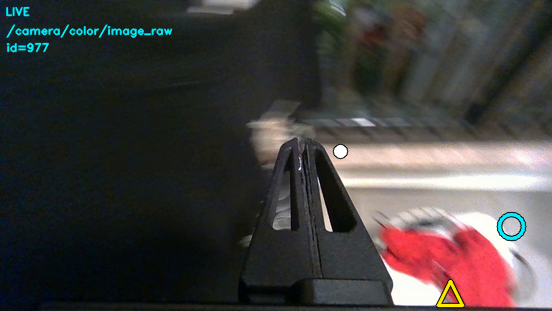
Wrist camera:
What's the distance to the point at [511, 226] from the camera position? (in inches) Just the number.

46.6

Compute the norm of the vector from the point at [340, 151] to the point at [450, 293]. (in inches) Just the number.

23.5

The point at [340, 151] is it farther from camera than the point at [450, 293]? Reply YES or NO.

YES

